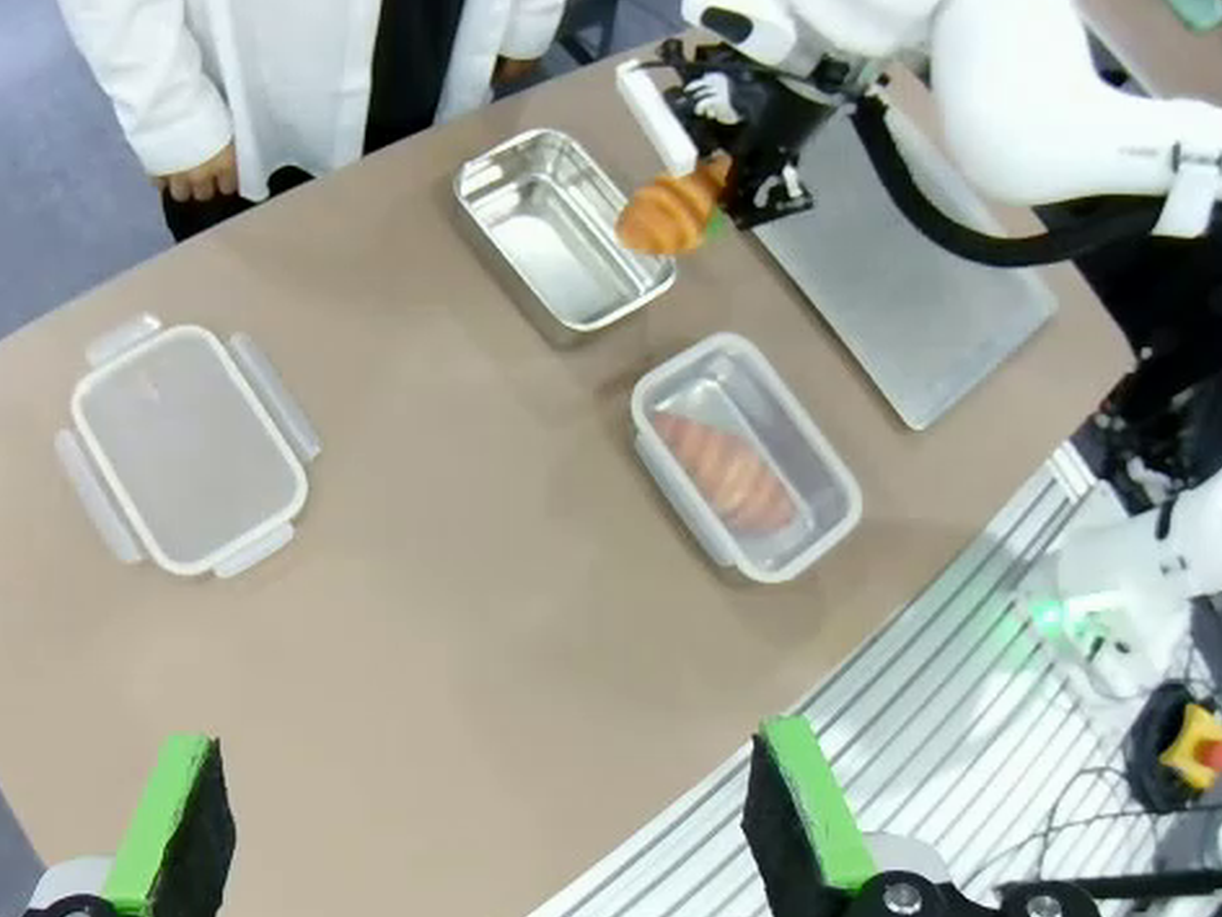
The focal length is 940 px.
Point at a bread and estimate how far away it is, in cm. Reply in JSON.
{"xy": [674, 205], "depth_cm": 64.3}
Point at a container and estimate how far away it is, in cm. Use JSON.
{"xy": [565, 237], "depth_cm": 81.5}
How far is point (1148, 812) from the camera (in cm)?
88.9
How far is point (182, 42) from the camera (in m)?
0.650
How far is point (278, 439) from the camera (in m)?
0.703
